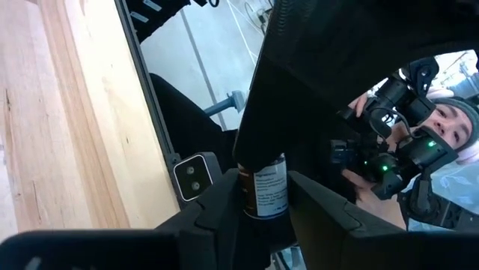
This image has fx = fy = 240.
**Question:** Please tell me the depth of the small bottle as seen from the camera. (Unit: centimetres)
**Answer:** 8.9 cm

